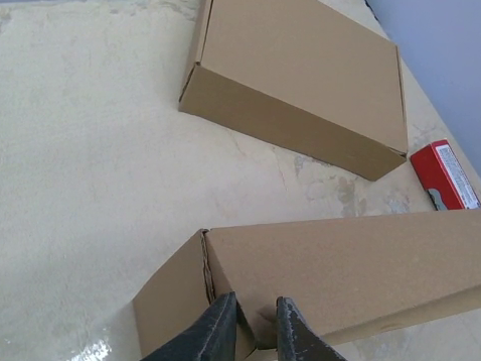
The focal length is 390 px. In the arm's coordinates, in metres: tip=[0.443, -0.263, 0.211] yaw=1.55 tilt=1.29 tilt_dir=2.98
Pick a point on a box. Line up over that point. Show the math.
Box: at (285, 72)
Where the gripper would land: (255, 304)
Offset right in the picture ≈ 0.086 m
Offset up in the picture ≈ 0.287 m
Picture right, in the arm's axes = (cos(yaw), sin(yaw)) = (cos(1.55), sin(1.55)) = (0.021, 1.000)
Picture up, in the arm's axes = (-sin(yaw), cos(yaw)) = (-1.000, 0.021)
Move = offset right · picture right + offset up · picture up = 0.086 · (0.021, 1.000) + 0.287 · (-1.000, 0.021) = (-0.285, 0.092) m
Target = tip + move = (0.443, -0.263) + (-0.285, 0.092) = (0.158, -0.171) m
Length of the move = √((-0.285)² + 0.092²) = 0.299 m
Lined up before the move (within 0.02 m)? 0.299 ≥ 0.02, so no
